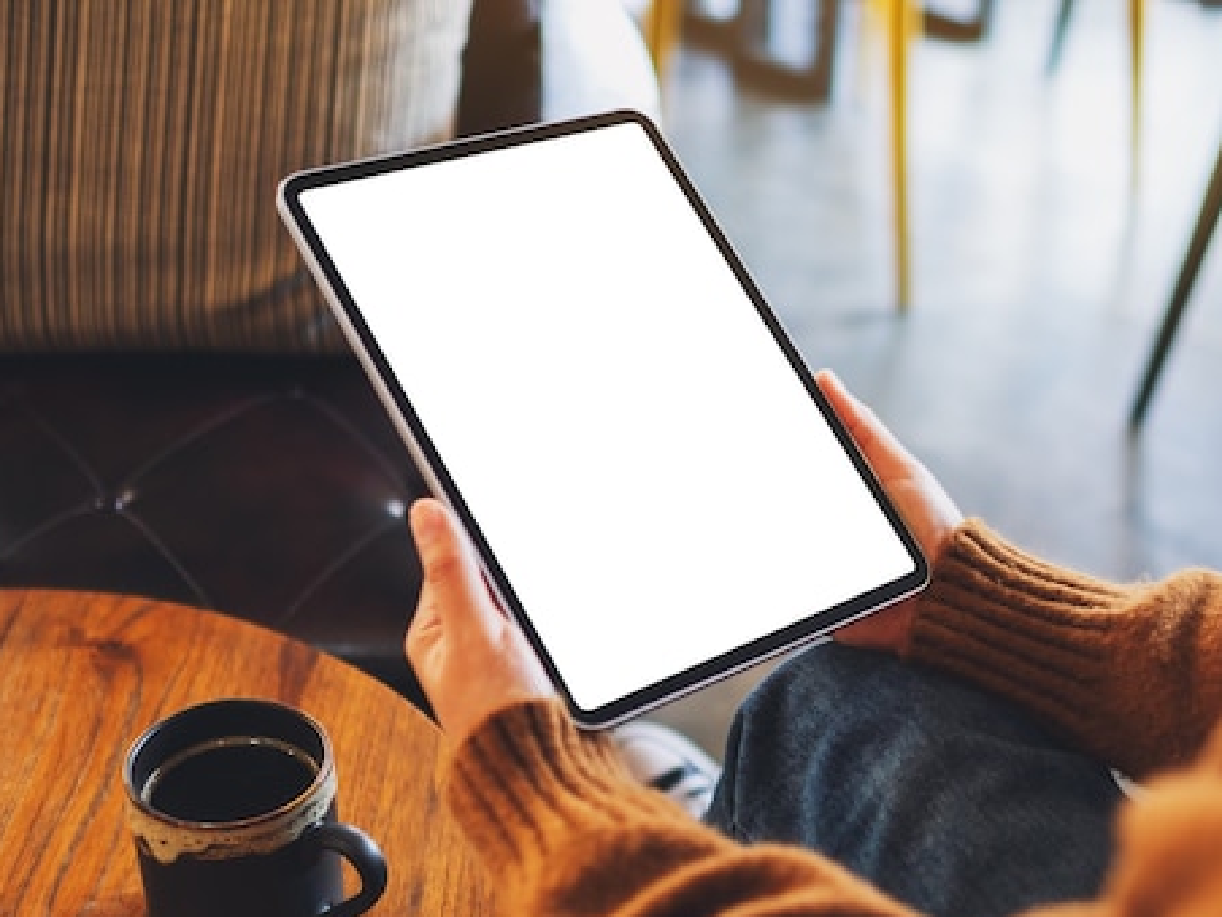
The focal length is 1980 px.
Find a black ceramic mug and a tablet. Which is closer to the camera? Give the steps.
Black ceramic mug: at (244, 842), depth ≈ 67.1 cm
Tablet: at (604, 404), depth ≈ 82.3 cm
Comparison: 67.1 < 82.3
Closer to the camera: black ceramic mug
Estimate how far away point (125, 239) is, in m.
1.13
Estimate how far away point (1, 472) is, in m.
1.07
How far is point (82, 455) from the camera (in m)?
1.08
